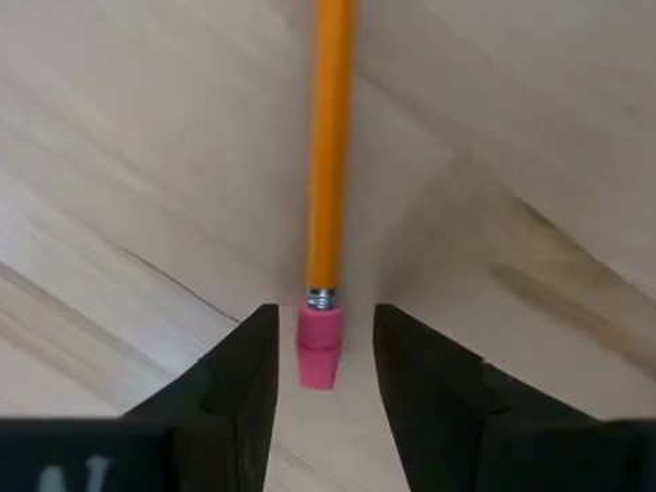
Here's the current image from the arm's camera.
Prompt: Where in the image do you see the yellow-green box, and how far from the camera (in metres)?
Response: I can't see the yellow-green box here.

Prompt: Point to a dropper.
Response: The camera can't see the dropper from here.

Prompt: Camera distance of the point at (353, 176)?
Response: 0.103 meters

